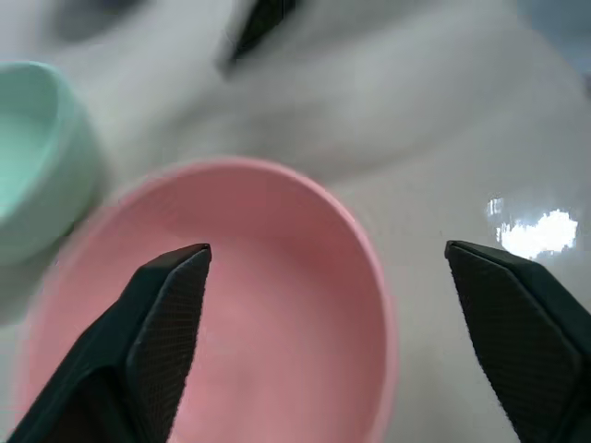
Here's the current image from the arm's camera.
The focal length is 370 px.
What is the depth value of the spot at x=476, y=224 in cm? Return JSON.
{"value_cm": 17.0}

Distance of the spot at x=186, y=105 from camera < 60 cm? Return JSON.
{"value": true}

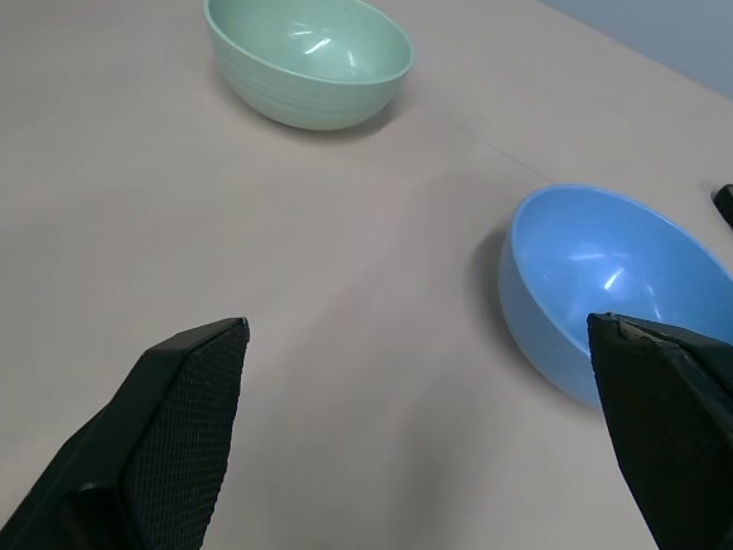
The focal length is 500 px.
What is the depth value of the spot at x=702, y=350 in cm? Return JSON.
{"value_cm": 7.2}

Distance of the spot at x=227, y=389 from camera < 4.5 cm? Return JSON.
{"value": false}

